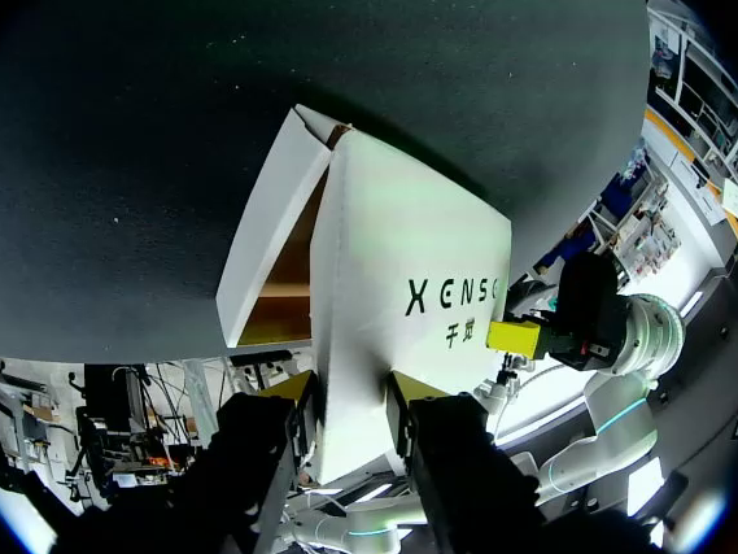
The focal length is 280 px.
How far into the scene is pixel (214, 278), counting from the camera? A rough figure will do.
Looks like 16 cm.
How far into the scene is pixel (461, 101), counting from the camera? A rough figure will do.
Looks like 14 cm.
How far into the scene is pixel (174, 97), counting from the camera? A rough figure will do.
Looks like 7 cm.
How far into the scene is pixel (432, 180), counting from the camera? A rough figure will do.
Looks like 12 cm.
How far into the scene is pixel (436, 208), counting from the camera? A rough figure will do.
Looks like 12 cm.
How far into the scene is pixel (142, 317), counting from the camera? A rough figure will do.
Looks like 15 cm.
